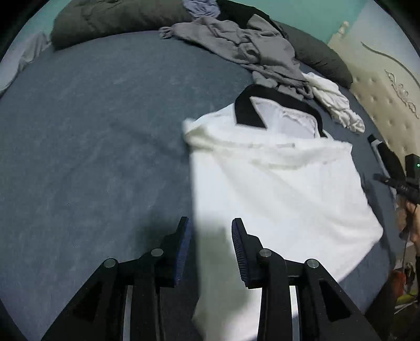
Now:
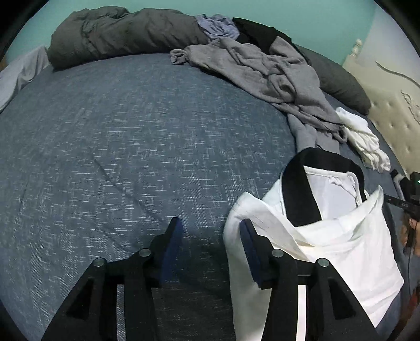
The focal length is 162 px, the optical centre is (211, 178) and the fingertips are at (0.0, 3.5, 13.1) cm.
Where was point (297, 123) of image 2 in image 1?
[258, 76]
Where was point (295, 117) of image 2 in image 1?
[258, 73]
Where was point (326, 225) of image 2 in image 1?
[273, 132]
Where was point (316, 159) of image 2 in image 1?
[264, 93]
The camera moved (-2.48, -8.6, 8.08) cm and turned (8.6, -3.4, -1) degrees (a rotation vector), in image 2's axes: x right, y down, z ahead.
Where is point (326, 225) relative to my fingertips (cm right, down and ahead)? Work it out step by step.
Match in image 1: (273, 132)
Lens distortion: too large to triangulate
Depth by eye ≈ 14.9 cm
Right of the camera ≈ 13.6 cm
Down from the camera ≈ 5.6 cm
From the fingertips = (right, down, depth) - fingertips = (13.6, 5.6, 14.9) - (0.0, 3.5, 13.1) = (13.6, 2.1, 1.8) cm
Would closing now pinch that exact spot? no
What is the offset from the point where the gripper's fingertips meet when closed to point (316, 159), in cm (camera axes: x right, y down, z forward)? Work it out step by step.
Match in image 1: (264, 93)
Lens distortion: too large to triangulate
Depth by eye ≈ 20.7 cm
Right of the camera ≈ 15.9 cm
Down from the camera ≈ -2.8 cm
From the fingertips = (right, down, depth) - fingertips = (15.9, -2.8, 20.7) - (0.0, 3.5, 13.1) = (15.9, -6.3, 7.6) cm
Would closing now pinch that exact spot? no
